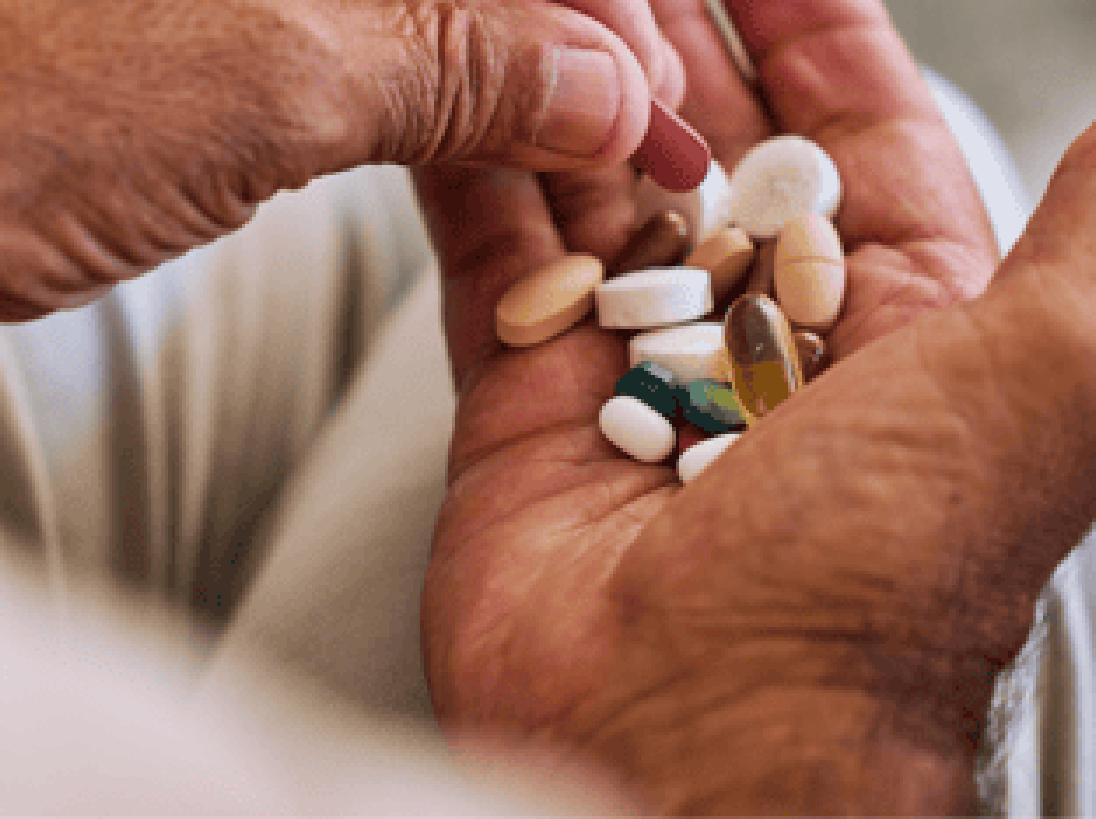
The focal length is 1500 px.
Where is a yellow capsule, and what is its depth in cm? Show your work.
Pixel: (761, 355)
Endpoints: (751, 295), (768, 411)
Apparent size = sqrt((768 - 751)^2 + (411 - 295)^2) = 117 px
Real size ≈ 1.9 cm
Depth = focal length * real size / apparent size = 1500 * 1.9 / 117 = 24.4 cm
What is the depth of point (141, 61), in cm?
21.3
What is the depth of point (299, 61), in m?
0.221
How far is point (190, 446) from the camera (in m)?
0.313
